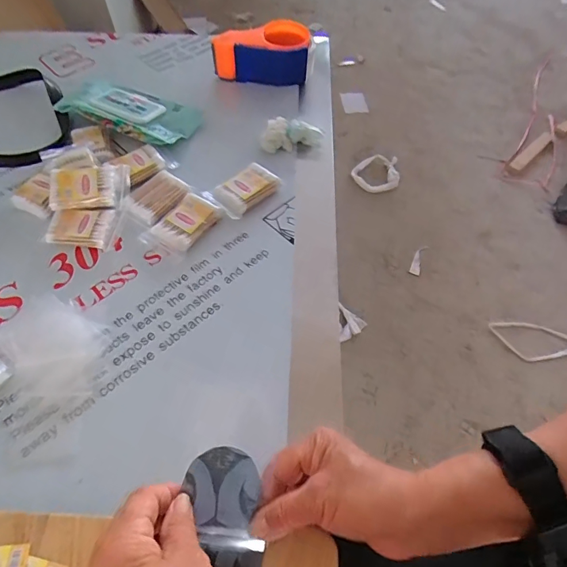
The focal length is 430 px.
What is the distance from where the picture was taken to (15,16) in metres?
1.086

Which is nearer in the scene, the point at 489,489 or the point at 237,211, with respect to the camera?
the point at 489,489

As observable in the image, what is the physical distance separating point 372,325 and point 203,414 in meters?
0.652

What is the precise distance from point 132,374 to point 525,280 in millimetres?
997

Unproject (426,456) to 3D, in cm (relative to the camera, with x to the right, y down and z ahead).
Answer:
(28.1, 34.1, 84.2)

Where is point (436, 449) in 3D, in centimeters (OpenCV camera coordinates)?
(30.3, 32.9, 85.0)

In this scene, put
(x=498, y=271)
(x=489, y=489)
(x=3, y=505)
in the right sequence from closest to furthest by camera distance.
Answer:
(x=489, y=489)
(x=3, y=505)
(x=498, y=271)

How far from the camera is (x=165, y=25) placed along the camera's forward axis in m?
1.568

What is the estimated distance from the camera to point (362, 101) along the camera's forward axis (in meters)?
1.444

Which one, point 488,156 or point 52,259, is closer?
point 52,259

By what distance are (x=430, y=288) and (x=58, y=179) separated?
0.839 m

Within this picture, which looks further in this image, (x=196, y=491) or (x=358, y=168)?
(x=358, y=168)

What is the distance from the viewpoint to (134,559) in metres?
0.223

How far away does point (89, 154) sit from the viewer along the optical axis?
21.90 inches

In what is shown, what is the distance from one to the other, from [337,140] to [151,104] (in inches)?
35.21

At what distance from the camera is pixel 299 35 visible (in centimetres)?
69.1

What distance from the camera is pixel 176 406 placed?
1.347 feet

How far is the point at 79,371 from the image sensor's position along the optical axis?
420mm

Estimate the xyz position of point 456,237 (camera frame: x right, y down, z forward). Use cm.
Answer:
(46.1, -12.3, 113.8)

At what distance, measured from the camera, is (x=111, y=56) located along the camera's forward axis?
74.5 cm

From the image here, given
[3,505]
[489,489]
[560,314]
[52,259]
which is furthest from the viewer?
[560,314]

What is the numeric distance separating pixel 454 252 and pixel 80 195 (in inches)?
35.80

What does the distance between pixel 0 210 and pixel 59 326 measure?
213 millimetres
